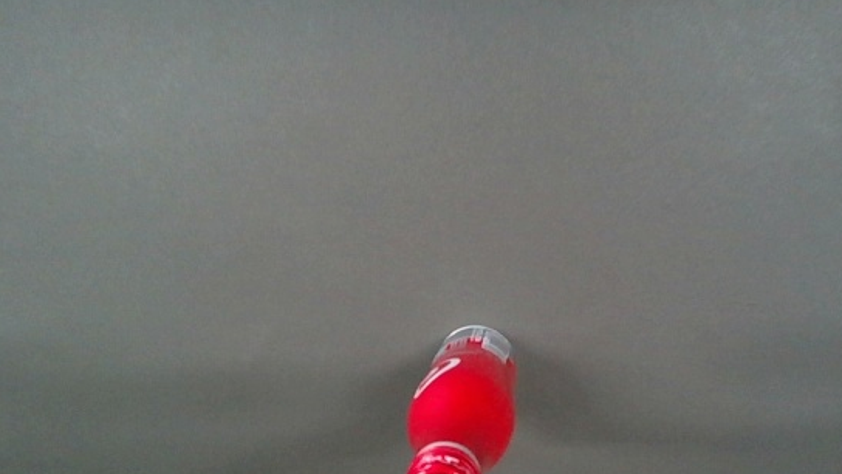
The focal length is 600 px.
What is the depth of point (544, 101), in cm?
35.8
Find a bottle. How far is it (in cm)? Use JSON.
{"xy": [460, 419], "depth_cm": 25.6}
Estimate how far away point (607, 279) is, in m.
0.376
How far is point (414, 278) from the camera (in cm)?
38.1
